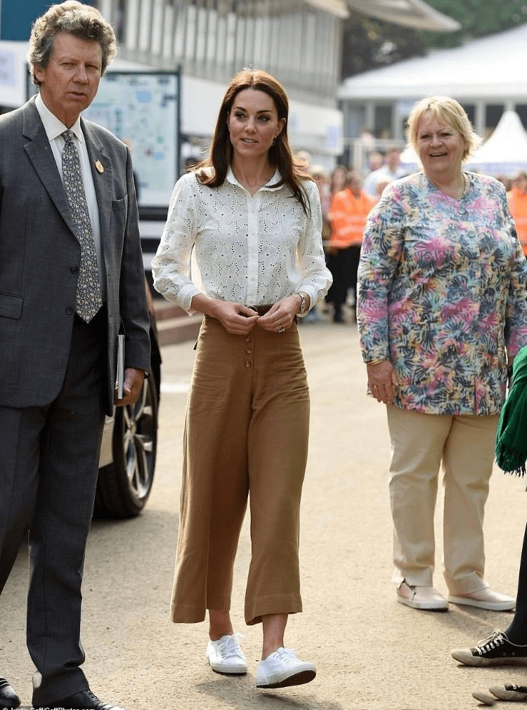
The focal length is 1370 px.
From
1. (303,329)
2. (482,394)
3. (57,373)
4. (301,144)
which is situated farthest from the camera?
(301,144)

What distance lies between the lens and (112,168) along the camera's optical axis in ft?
14.3

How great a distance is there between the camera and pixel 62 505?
14.2ft

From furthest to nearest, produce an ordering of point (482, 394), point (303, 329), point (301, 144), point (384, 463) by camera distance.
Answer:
point (301, 144) > point (303, 329) > point (384, 463) > point (482, 394)

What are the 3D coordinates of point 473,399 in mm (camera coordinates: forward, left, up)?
(5652, -865, -182)

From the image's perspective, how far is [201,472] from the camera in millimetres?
4789

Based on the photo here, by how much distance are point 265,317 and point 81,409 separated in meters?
0.75

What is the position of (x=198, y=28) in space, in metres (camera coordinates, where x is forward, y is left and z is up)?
(36.91, 1.74, 8.77)

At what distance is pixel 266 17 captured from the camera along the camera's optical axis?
43844 millimetres

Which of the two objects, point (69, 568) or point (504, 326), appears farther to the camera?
point (504, 326)

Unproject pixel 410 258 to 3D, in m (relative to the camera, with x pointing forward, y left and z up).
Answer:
(5.60, -0.60, 0.39)

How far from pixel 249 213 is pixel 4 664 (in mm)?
1815

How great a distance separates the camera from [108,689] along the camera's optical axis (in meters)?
4.64

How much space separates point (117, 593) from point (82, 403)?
6.02 feet

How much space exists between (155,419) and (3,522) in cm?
338

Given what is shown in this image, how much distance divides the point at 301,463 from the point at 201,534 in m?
0.43

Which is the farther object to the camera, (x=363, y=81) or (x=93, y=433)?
(x=363, y=81)

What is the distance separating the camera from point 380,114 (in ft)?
168

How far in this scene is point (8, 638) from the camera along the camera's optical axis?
5.19m

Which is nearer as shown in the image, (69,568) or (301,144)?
(69,568)

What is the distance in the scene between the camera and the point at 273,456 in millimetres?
4746

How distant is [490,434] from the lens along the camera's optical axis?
577cm

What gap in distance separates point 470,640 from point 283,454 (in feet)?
3.84
